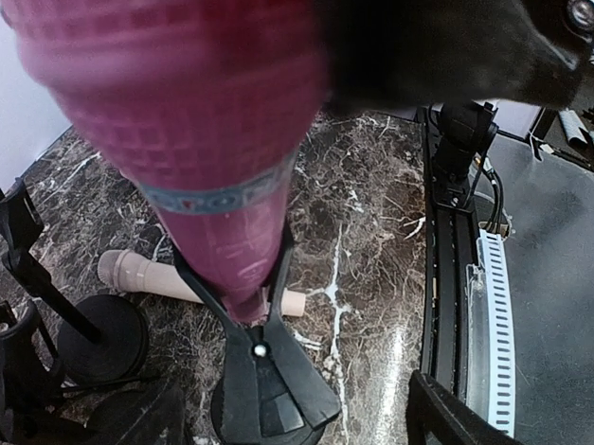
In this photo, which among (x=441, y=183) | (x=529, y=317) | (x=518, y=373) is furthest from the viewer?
(x=441, y=183)

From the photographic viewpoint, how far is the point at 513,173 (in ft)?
1.74

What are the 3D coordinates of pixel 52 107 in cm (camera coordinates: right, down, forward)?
(-51.0, -24.4, 51.7)

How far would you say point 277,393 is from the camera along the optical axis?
87mm

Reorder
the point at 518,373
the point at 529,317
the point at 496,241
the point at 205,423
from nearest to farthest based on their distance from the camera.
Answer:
1. the point at 205,423
2. the point at 518,373
3. the point at 529,317
4. the point at 496,241

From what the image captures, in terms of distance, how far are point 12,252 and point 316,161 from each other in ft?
1.40

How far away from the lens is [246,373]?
0.09 meters

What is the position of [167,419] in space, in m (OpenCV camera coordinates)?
(-0.038, 0.058, 0.078)

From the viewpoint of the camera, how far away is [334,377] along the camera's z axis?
297 mm

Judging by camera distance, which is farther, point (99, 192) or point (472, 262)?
point (99, 192)

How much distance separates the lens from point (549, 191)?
0.51 m

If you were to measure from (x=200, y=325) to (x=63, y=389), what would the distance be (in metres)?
0.17

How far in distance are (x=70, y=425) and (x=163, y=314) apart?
192 millimetres

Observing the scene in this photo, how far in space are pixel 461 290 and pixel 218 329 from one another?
292 mm

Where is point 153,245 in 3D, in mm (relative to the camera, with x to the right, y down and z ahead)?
(-181, 29, 385)

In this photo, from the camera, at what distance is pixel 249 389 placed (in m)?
0.09

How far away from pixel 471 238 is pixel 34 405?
0.51m

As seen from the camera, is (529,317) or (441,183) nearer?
(529,317)

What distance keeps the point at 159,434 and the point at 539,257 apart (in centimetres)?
52.8

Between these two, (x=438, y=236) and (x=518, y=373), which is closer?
(x=518, y=373)

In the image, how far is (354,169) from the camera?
49.8 centimetres

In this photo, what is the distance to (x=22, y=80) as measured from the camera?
0.42m

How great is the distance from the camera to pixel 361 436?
0.846ft
